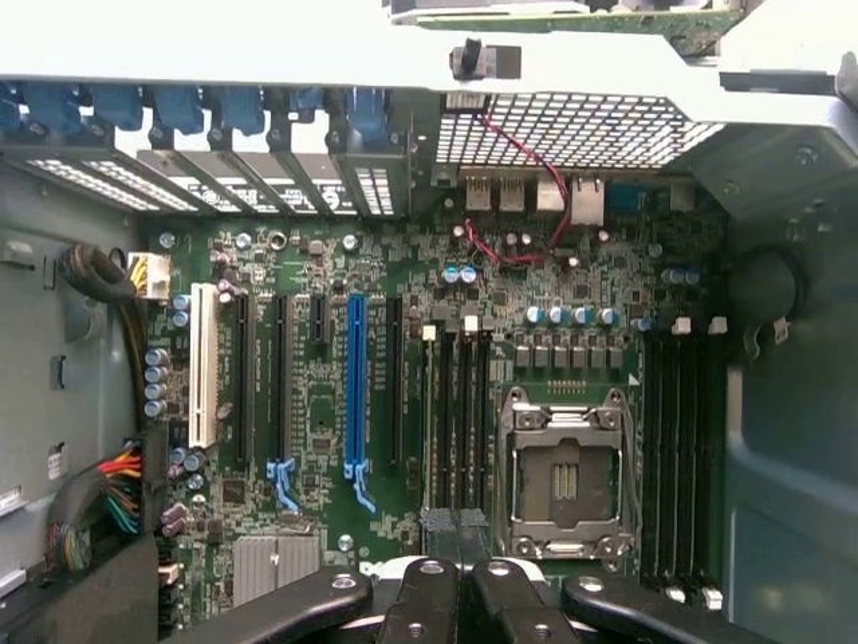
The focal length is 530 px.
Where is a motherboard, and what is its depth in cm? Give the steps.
Position in the image: (358, 376)
Edges: (155, 424), (695, 380)
Size in pixels = √((695 - 155)² + (424 - 380)²) = 542 px
Actual size ≈ 30.3 cm
Distance from the camera = focal length × actual size / size in pixels = 530 × 30.3 / 542 = 29.6 cm
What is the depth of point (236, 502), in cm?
29.1
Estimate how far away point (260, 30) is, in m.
0.141
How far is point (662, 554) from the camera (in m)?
0.294
